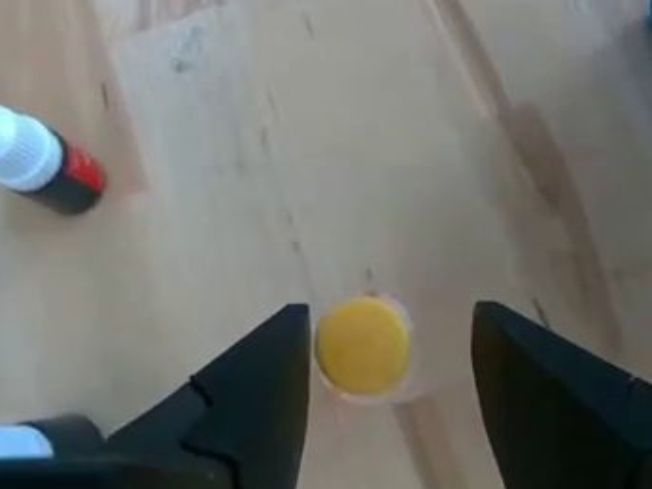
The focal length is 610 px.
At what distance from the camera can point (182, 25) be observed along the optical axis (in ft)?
0.614

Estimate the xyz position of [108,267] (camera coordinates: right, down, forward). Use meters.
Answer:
(-0.061, 0.006, 0.175)

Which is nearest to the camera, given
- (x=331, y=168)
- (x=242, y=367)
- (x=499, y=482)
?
(x=242, y=367)

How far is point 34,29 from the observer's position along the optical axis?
193mm

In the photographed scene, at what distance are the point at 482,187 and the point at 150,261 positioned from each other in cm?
9.4

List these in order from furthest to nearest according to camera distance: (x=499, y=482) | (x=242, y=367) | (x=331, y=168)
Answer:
1. (x=331, y=168)
2. (x=499, y=482)
3. (x=242, y=367)

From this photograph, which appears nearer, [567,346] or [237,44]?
[567,346]

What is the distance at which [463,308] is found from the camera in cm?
16.1

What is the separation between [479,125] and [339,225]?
48 mm

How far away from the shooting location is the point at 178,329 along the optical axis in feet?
0.554

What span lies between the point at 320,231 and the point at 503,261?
5.0 cm

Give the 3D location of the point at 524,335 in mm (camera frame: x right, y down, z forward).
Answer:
(29, 13, 90)

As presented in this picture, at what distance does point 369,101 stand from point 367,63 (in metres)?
0.012

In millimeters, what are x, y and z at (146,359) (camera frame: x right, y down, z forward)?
(-48, 31, 169)

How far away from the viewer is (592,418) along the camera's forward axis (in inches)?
2.60

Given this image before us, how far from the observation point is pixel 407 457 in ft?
0.510

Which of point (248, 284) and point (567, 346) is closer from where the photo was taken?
point (567, 346)

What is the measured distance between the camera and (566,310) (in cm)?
15.7

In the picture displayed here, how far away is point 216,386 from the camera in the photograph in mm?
74

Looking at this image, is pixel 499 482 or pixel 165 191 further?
pixel 165 191

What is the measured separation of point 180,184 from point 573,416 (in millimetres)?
133

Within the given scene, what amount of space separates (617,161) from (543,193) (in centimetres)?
2.2

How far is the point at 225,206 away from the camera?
174mm
